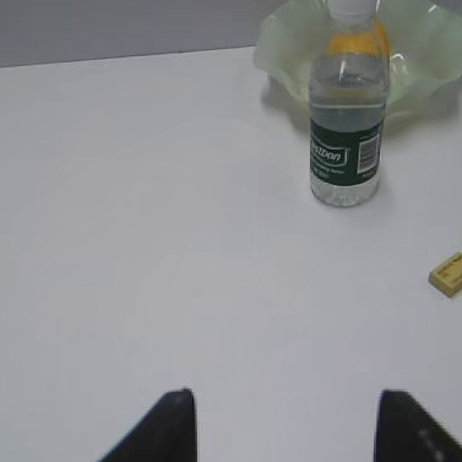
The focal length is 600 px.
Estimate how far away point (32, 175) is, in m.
0.552
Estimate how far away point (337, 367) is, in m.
0.403
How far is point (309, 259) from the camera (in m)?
0.470
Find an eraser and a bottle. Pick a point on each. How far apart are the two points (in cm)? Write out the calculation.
Eraser: at (457, 270), depth: about 44.2 cm
Bottle: at (348, 79), depth: about 43.0 cm
Gap across the image: about 15.8 cm
Depth gap = 44.2 - 43.0 = 1.2 cm
Distance = sqrt(gap across the image^2 + depth gap^2) = sqrt(15.8^2 + 1.2^2) = 15.8 cm
